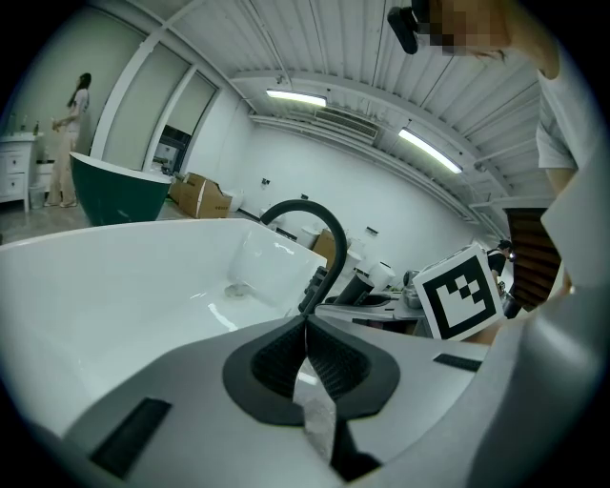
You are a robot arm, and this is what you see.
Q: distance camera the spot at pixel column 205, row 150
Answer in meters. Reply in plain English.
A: The spot at pixel column 205, row 150 has a depth from the camera of 2.452 m.
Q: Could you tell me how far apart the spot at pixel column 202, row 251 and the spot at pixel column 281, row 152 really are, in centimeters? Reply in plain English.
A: The actual distance between the spot at pixel column 202, row 251 and the spot at pixel column 281, row 152 is close to 346.5 cm.
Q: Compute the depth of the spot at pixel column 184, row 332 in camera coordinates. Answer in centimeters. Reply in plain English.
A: The spot at pixel column 184, row 332 lies at roughly 52.1 cm from the camera.
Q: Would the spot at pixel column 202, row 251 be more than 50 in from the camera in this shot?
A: nope
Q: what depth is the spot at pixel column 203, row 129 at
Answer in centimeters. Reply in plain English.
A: Measured from the camera, the spot at pixel column 203, row 129 is 212.0 cm away.
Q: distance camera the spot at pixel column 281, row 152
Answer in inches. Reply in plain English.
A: In camera coordinates, the spot at pixel column 281, row 152 has a depth of 128.2 in.
